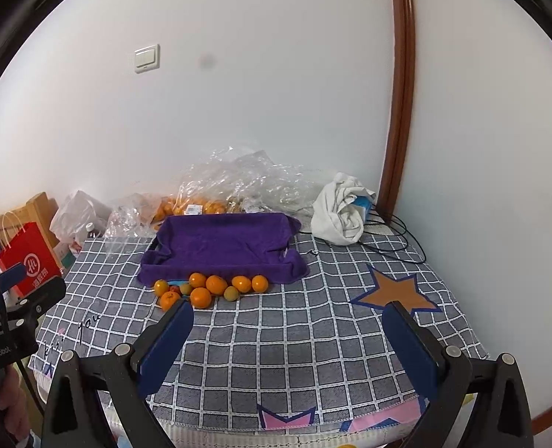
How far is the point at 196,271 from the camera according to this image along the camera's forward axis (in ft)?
1.422

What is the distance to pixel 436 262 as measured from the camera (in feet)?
1.661

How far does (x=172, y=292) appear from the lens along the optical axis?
0.381 m

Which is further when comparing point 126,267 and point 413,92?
point 413,92

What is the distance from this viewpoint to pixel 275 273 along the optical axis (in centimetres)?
44.1

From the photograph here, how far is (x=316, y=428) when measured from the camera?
20.7cm

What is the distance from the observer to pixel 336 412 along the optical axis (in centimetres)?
22.4

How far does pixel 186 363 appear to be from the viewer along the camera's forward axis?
0.946 ft

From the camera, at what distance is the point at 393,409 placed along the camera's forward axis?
8.34 inches

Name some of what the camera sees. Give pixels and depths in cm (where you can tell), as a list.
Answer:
- red paper bag (28, 263)
- grey checked tablecloth (302, 336): 33.5 cm
- crumpled white cloth (339, 215): 54.4 cm
- purple towel (224, 244): 54.8 cm

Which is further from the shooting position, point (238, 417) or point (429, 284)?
point (429, 284)

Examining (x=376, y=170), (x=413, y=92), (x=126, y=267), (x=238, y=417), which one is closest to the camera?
(x=238, y=417)

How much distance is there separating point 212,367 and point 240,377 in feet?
0.157

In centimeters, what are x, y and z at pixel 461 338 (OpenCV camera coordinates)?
(35.5, 21.6, 28.5)

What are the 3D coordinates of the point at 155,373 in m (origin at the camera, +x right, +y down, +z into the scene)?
(-0.048, 0.057, 0.065)

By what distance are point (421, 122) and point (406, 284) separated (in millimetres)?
484

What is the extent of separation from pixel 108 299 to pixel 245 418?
1.228 ft

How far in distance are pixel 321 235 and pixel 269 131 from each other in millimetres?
359
